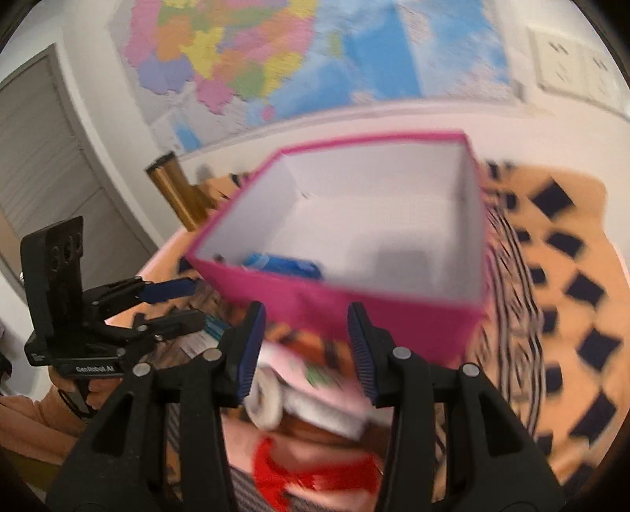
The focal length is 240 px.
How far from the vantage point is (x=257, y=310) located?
0.10 meters

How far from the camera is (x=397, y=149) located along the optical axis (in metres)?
0.29

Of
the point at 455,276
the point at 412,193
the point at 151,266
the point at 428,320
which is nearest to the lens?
the point at 428,320

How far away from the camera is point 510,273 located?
7.67 inches

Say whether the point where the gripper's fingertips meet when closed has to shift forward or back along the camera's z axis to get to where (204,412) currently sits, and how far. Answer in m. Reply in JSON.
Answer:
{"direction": "back", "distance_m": 0.080}

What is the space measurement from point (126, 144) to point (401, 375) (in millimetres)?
1178

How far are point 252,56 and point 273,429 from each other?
20.18 inches

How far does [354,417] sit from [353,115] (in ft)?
1.25

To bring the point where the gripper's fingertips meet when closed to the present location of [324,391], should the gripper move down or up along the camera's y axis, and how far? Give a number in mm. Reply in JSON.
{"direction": "down", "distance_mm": 74}

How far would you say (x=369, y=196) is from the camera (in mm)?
368

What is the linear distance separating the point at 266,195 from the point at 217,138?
271 mm

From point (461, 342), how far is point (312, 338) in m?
0.15

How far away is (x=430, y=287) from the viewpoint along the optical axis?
22.7 cm

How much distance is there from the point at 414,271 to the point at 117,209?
5.017 ft

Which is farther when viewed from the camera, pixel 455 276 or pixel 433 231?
pixel 433 231

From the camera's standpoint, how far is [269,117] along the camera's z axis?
1.313 ft

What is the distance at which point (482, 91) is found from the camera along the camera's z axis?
197 millimetres

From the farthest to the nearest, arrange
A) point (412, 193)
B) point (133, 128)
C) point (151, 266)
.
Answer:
point (133, 128)
point (151, 266)
point (412, 193)

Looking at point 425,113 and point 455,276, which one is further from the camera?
point 425,113

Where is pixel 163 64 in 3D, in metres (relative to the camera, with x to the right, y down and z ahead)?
(-0.352, -0.454, 0.391)

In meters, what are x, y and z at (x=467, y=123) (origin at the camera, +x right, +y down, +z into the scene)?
(0.219, -0.168, 0.241)

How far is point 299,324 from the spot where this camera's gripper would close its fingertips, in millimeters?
111

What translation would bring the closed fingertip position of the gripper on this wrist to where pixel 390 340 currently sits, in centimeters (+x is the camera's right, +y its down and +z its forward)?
(3.1, -0.1, -4.5)

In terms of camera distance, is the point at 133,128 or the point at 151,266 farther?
the point at 133,128

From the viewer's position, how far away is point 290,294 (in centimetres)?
18.0

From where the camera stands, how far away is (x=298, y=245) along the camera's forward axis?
0.35 meters

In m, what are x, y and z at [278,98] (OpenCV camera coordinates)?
(-0.046, -0.258, 0.362)
